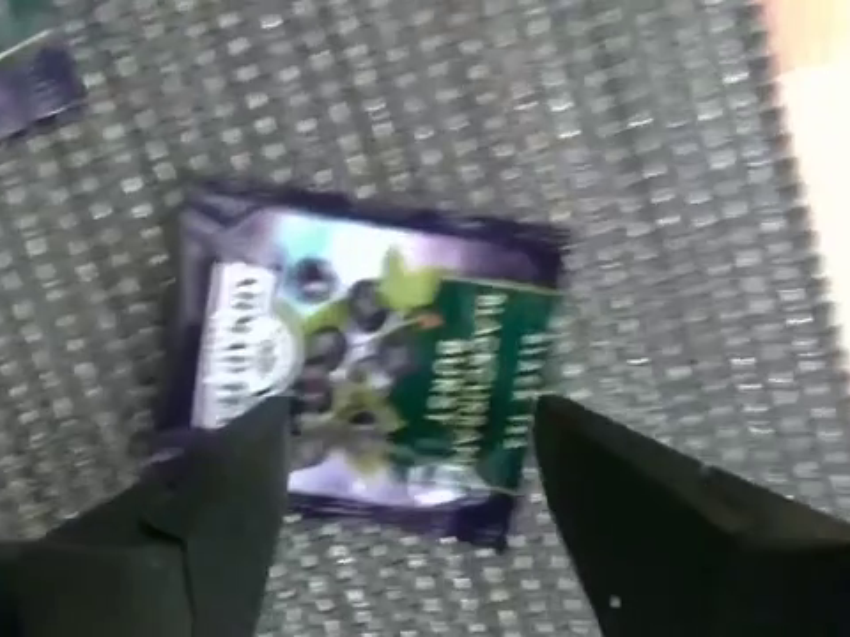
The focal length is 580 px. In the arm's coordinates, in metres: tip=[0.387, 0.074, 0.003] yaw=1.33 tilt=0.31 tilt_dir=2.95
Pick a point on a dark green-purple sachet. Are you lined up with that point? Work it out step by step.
Dark green-purple sachet: pixel (376, 361)
Going straight down, the gripper lands at: (419, 405)
Offset right in the picture: about -0.009 m
Offset up in the picture: about 0.009 m
Picture right, in the arm's axes = (cos(yaw), sin(yaw)) = (cos(1.33), sin(1.33)) = (0.238, 0.971)
Picture up, in the arm's axes = (-sin(yaw), cos(yaw)) = (-0.971, 0.238)
Move = offset right * picture right + offset up * picture up = -0.009 * (0.238, 0.971) + 0.009 * (-0.971, 0.238) = (-0.011, -0.007) m
Target = tip + move = (0.387, 0.074) + (-0.011, -0.007) = (0.376, 0.067) m
Distance to move = sqrt((-0.011)^2 + (-0.007)^2) = 0.013 m
Lined up (within 0.02 m)? 0.013 < 0.02, so yes
